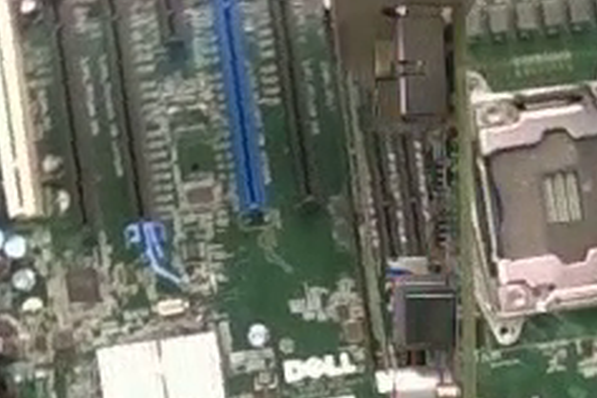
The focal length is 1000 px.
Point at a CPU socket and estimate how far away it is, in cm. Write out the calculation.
Pixel: (570, 195)
Edges: (551, 90), (580, 309)
Apparent size = sqrt((580 - 551)^2 + (309 - 90)^2) = 221 px
Real size ≈ 8.4 cm
Depth = focal length * real size / apparent size = 1000 * 8.4 / 221 = 38.0 cm
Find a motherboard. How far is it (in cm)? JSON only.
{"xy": [195, 212], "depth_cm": 36.9}
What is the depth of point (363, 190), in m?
0.37
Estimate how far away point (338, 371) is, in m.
0.37
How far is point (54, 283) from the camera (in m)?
0.37
